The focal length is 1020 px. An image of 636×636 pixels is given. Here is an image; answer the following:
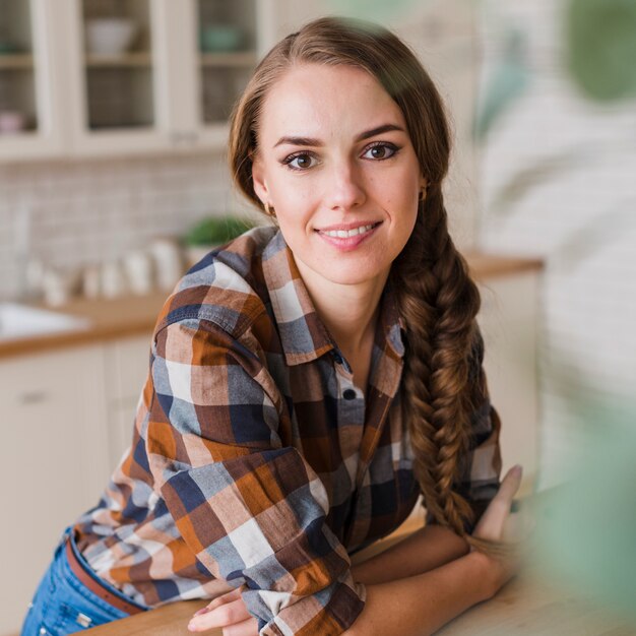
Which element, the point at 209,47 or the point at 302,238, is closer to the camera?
the point at 302,238

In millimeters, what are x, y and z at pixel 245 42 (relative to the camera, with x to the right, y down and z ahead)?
(-279, -1058, 3928)

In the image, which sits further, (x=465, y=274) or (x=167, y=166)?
(x=167, y=166)

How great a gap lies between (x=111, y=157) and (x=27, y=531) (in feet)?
4.99

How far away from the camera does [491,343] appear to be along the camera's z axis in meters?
0.64

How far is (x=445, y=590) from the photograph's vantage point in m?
1.31

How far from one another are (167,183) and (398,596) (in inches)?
122

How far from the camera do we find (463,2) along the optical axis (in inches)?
10.2

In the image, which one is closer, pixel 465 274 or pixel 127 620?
pixel 127 620

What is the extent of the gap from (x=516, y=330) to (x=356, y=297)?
1.16 metres

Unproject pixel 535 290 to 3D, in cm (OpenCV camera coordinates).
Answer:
(96, -12, 452)

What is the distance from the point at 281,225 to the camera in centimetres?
135

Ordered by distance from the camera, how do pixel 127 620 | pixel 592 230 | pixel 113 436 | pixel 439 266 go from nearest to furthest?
pixel 592 230, pixel 127 620, pixel 439 266, pixel 113 436

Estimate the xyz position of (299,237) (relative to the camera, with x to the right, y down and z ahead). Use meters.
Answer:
(-0.02, -0.10, 1.33)

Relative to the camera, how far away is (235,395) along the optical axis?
1264 mm

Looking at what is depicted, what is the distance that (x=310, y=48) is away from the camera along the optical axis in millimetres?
1295

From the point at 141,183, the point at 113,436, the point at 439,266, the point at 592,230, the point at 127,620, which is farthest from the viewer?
the point at 141,183

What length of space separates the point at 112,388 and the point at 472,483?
6.10 ft

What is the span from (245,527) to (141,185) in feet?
9.97

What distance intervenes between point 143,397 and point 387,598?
0.44 m

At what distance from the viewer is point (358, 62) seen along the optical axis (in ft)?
4.00

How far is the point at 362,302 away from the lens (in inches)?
59.8

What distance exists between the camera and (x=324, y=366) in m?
1.47
